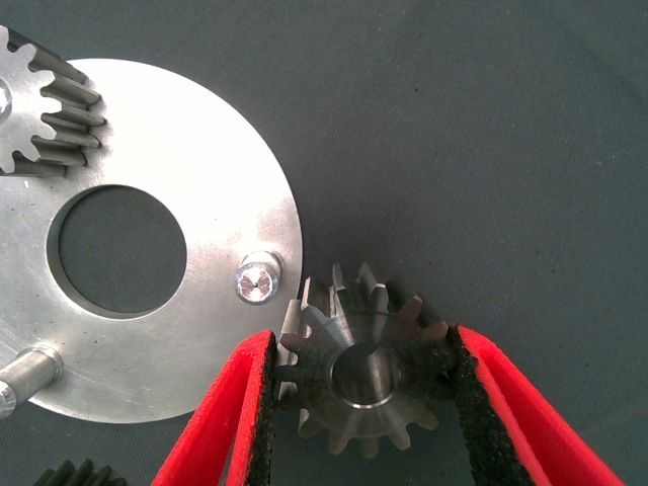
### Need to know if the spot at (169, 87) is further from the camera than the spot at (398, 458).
no

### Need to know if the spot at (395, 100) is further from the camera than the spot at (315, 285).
yes

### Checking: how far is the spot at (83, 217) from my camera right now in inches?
5.7

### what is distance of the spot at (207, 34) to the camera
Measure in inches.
5.5

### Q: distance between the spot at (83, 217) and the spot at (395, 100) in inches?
5.0

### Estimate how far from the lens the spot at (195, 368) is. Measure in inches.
6.0

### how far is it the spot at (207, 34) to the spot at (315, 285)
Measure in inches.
4.1

